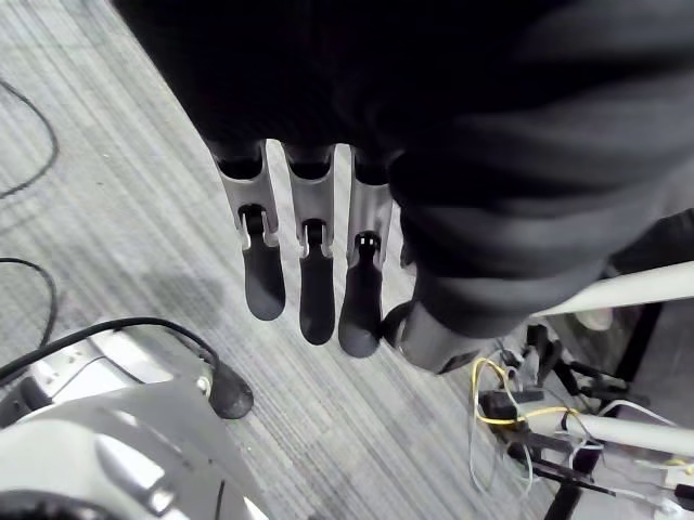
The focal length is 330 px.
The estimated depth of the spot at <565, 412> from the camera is 0.792 metres.
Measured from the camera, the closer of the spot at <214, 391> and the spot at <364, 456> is the spot at <214, 391>.
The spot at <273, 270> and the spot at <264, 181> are 0.035 metres apart.
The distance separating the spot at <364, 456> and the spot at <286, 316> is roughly 0.300 metres.
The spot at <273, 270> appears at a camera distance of 0.134 metres.
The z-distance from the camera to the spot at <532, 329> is 0.840 metres.
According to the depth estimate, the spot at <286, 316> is 0.606 metres from the camera.
